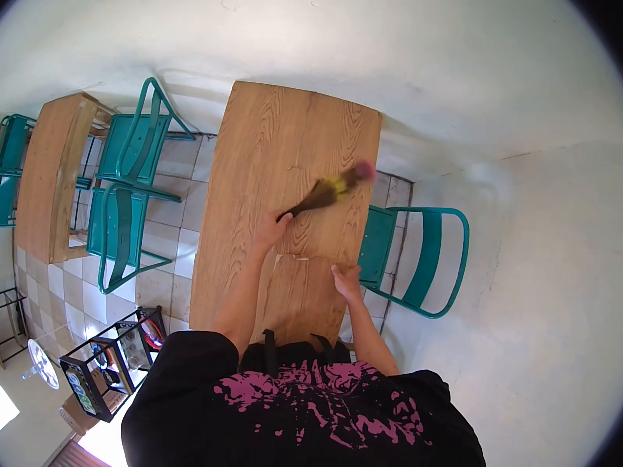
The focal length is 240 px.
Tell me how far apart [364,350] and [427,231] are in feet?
1.751

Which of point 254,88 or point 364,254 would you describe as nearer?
point 254,88

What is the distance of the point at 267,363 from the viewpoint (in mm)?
461

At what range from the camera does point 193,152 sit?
1262mm

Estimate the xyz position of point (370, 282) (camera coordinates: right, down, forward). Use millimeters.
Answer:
(258, 207, 996)

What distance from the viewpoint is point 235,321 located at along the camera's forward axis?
1.334ft

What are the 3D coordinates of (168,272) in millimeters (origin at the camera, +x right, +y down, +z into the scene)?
(-881, 236, 1275)

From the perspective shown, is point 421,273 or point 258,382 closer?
point 258,382

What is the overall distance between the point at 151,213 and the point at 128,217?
649 mm

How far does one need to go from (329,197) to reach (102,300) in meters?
1.796

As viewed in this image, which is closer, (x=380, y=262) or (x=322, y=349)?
(x=322, y=349)

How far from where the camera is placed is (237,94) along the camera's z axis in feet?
2.086

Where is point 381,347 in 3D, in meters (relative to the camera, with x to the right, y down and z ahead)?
(0.148, 0.233, 0.439)

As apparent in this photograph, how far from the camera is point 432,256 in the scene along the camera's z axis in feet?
2.493

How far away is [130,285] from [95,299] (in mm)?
461

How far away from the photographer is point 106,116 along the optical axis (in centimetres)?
79.3

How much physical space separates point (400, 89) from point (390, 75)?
0.197 feet

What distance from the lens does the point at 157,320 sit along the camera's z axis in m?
1.235

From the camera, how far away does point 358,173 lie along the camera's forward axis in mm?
659

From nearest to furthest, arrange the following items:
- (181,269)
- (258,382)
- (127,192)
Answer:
(258,382)
(127,192)
(181,269)

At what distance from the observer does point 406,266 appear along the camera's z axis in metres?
1.332

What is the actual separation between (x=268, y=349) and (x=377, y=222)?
2.288ft

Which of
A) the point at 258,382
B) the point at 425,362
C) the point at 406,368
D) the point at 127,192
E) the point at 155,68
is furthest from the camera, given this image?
the point at 406,368
